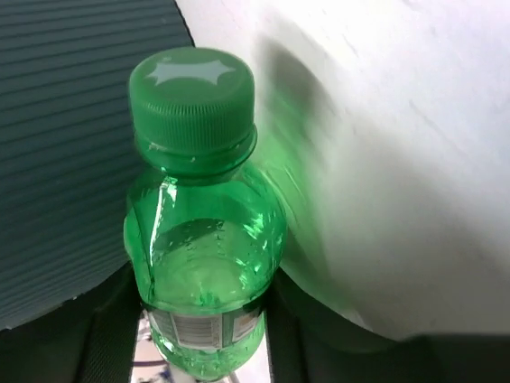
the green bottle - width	5.1 centimeters
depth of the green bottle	10.2 centimeters
